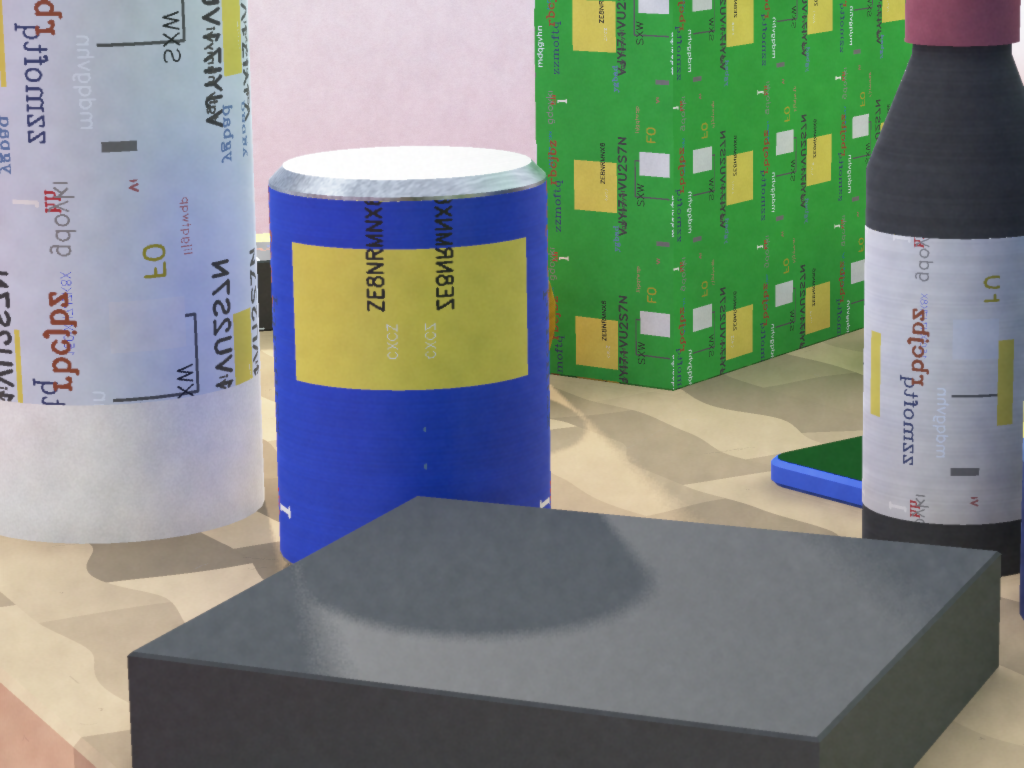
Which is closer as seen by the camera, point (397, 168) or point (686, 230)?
point (397, 168)

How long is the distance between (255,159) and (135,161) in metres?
3.673

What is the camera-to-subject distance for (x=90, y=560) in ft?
2.539

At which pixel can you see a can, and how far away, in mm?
(407, 334), 717 mm

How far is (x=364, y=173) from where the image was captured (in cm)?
72.4

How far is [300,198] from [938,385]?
0.173m

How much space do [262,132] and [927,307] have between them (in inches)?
147.62

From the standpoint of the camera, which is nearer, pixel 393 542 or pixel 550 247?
pixel 393 542

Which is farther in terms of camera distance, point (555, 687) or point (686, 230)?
point (686, 230)

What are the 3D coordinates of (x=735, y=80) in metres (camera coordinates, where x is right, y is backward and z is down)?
(0.079, -0.986, -0.107)

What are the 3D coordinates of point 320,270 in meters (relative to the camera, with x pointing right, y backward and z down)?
(-0.049, -0.720, -0.029)

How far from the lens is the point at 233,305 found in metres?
0.801

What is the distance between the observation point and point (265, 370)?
102.2 cm

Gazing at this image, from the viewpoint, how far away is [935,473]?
2.421 feet

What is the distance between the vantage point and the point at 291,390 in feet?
2.418

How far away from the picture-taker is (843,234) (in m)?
1.061

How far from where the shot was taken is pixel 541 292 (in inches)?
29.14

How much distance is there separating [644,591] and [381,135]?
4069mm
